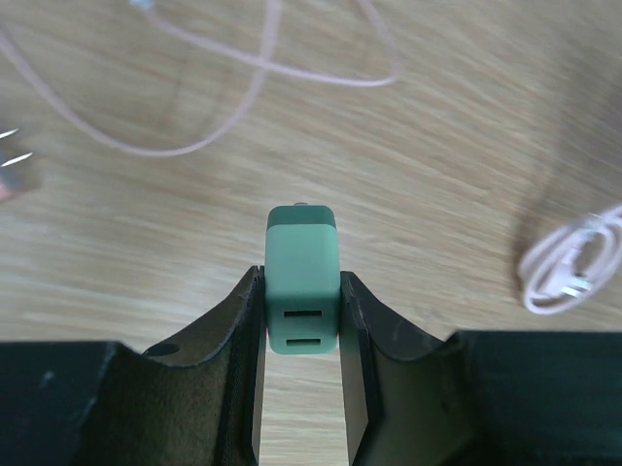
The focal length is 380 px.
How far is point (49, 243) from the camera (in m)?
0.21
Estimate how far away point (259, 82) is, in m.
0.24
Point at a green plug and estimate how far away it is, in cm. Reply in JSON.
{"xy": [301, 272], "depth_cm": 13.2}
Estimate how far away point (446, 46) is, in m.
0.28
